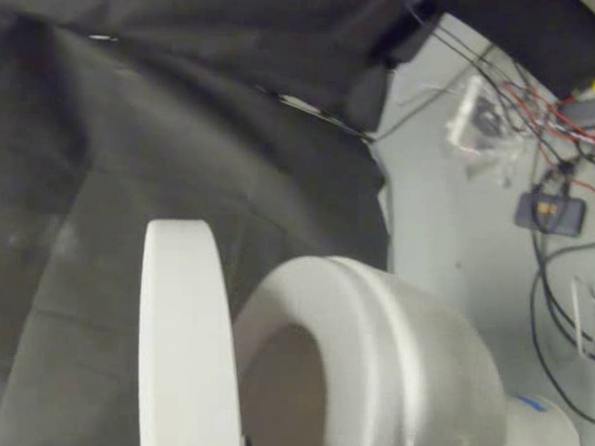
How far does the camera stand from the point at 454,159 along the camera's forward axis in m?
0.75

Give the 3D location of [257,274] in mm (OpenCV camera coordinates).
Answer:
(-81, 120, 824)

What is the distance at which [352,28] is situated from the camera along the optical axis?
1.00 meters

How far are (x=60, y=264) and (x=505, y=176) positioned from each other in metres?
0.77

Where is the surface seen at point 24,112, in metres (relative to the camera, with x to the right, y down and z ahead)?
(-0.574, -0.327, 0.737)

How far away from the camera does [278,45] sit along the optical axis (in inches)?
38.51

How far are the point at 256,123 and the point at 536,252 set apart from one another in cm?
68.8

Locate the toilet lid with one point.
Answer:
(186, 367)

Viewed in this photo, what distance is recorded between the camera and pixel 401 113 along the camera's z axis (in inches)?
39.19

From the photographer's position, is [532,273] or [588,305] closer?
[588,305]

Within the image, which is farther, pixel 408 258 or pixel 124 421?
pixel 408 258

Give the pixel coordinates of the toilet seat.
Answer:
[382,356]

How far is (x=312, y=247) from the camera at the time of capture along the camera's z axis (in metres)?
0.90

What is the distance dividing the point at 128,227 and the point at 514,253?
0.67m

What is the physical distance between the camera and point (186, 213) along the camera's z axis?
2.677 ft

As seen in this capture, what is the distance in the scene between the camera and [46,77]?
0.80 metres

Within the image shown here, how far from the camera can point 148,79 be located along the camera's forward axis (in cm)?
88.2

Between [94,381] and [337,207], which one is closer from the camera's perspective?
[94,381]

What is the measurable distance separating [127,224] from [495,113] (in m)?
0.71
